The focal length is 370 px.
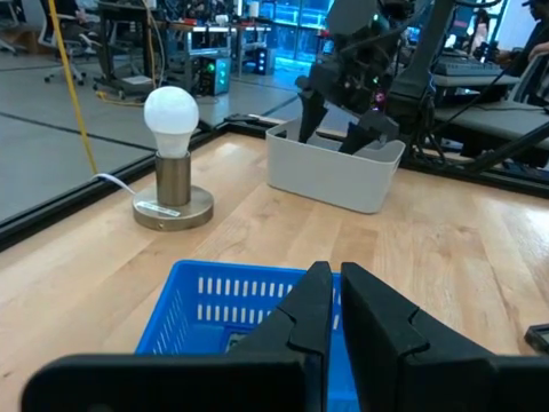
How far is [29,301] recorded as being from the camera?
0.32m

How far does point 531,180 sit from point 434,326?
79.7 cm

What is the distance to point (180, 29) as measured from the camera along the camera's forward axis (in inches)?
168.99

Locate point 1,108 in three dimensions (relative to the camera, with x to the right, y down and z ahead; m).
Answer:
(-2.441, -0.878, 3.481)

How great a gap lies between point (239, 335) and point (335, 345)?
3.13 inches

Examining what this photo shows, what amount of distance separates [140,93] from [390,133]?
433.1 cm

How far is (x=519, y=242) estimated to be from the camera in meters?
0.50

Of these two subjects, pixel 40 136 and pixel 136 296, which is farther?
pixel 40 136

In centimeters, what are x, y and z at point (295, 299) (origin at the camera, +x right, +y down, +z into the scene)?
(0.5, 2.0, 7.9)

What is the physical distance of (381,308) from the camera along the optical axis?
0.07 metres

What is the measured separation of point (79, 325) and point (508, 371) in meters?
0.33

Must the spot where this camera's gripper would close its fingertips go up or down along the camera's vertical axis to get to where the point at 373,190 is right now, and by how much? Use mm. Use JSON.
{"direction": "up", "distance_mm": 41}

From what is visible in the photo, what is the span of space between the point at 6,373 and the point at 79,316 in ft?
0.20

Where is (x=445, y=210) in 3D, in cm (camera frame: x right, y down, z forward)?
(27.1, 0.6, 56.7)

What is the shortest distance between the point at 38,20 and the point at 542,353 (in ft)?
21.20

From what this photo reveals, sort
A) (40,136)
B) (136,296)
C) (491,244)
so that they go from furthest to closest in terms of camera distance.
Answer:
(40,136)
(491,244)
(136,296)

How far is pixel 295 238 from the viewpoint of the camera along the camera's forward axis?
0.45 m

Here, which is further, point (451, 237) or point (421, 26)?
point (421, 26)

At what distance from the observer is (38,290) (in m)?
0.34

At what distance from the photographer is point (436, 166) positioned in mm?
710

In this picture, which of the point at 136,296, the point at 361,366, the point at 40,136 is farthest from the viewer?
the point at 40,136

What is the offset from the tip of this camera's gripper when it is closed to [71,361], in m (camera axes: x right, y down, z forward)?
(-0.038, -0.005, -0.071)

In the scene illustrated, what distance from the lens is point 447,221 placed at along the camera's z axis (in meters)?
0.53

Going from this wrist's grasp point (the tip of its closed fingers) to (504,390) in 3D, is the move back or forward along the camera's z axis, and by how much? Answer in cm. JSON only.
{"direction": "back", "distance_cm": 7.4}

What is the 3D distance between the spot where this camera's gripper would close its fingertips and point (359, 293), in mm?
26

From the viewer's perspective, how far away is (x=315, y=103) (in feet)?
1.85

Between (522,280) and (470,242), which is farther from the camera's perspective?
(470,242)
